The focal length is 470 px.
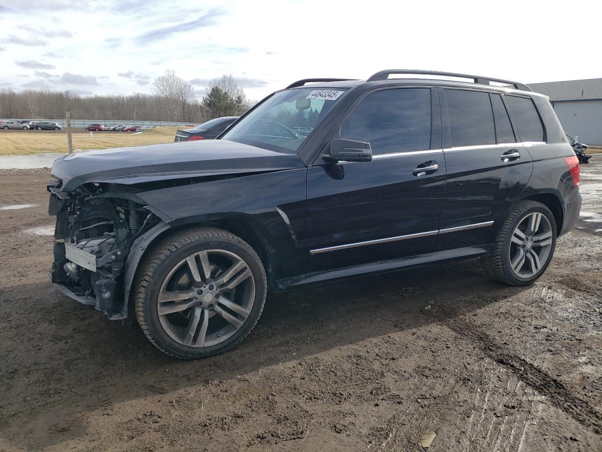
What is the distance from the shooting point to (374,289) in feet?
15.4

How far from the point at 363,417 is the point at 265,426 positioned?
0.56 metres

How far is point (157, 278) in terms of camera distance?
3.04 meters

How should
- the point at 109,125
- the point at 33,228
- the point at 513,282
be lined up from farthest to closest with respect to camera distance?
the point at 109,125
the point at 33,228
the point at 513,282

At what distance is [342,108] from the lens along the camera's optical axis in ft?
12.1

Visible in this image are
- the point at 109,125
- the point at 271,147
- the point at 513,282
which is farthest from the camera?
the point at 109,125

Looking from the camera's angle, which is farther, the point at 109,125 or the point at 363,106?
the point at 109,125

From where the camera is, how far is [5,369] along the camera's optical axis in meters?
3.11

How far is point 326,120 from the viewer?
144 inches

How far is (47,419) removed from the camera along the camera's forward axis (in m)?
2.62

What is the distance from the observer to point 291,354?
133 inches

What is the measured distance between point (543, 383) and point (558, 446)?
26.1 inches

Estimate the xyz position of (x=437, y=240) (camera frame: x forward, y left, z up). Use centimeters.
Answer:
(417, -121, -13)

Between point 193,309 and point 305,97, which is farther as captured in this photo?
point 305,97

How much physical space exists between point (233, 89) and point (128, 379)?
7526 cm

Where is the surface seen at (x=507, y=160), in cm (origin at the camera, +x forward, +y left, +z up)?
(448, -197, 62)

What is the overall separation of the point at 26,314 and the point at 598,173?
1935 centimetres

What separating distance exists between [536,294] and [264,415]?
3.30 metres

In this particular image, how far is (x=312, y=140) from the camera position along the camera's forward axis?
3.60 metres

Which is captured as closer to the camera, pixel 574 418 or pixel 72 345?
pixel 574 418

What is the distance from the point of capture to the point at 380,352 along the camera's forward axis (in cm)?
345

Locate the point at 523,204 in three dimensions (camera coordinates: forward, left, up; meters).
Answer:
(4.68, -2.21, 0.21)

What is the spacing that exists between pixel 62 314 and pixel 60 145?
28.1 meters
